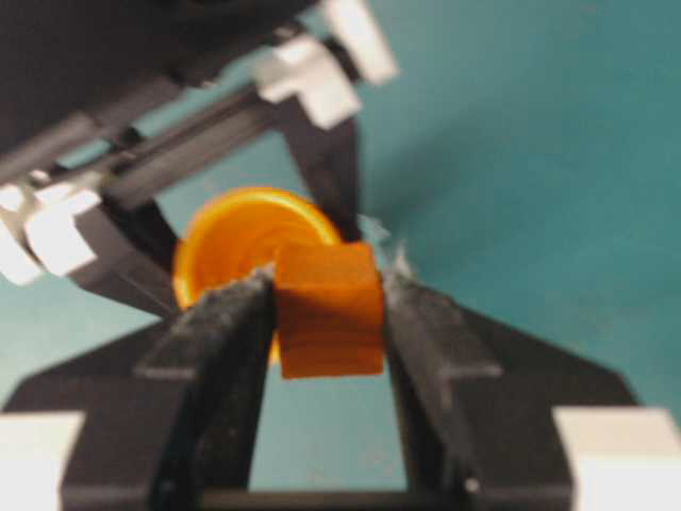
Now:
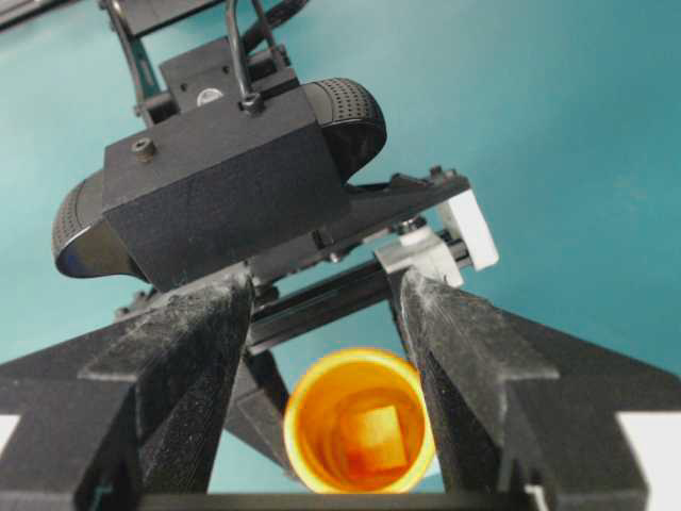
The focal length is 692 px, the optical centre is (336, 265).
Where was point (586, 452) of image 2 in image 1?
on the gripper
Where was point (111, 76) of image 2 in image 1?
out of view
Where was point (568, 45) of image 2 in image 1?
out of view
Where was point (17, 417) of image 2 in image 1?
on the gripper
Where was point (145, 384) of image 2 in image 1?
on the gripper
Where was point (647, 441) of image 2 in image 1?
on the gripper
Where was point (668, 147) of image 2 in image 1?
out of view
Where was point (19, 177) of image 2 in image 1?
out of view
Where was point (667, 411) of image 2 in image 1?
on the gripper
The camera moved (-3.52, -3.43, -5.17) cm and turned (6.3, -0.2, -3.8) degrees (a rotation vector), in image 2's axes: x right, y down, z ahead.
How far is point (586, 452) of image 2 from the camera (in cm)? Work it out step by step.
Same point in image 1: it moves with the camera, so can't triangulate
Depth ≈ 7.7 cm
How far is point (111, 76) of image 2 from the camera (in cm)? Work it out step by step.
Same point in image 1: out of view, so can't triangulate
Depth ≈ 54.4 cm
